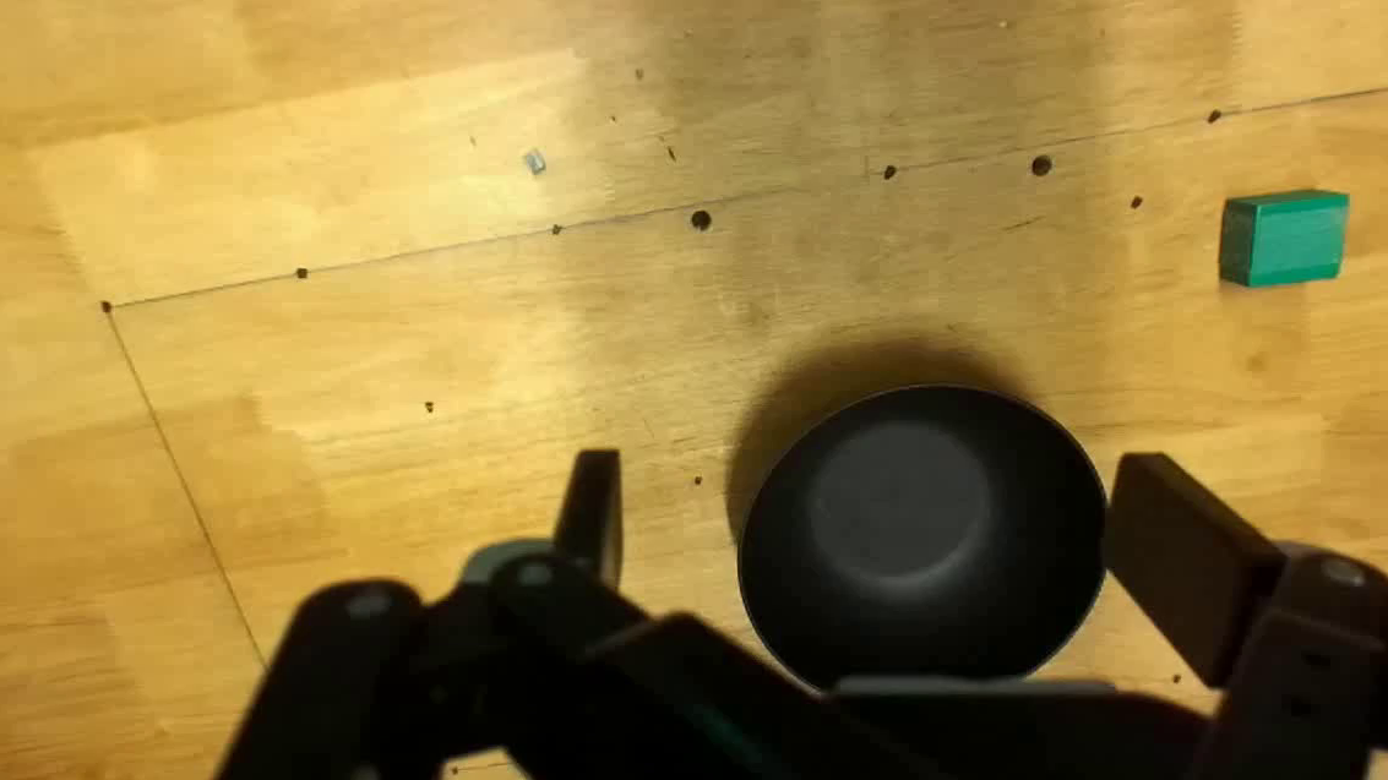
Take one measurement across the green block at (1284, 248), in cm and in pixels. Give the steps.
True size ≈ 4.1 cm
Edge pixels: (1284, 192), (1284, 285)
Apparent size = 285 − 192 = 93 px
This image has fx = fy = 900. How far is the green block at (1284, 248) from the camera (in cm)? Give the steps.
Depth = focal length × true size / apparent size = 900 × 4.1 / 93 = 39.7 cm
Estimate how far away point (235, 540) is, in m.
0.491
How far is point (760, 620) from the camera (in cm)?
44.0
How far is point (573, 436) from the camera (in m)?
0.465
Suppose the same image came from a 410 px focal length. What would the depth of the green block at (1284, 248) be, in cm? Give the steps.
Depth = focal length × true size / apparent size = 410 × 4.1 / 93 = 18.1 cm
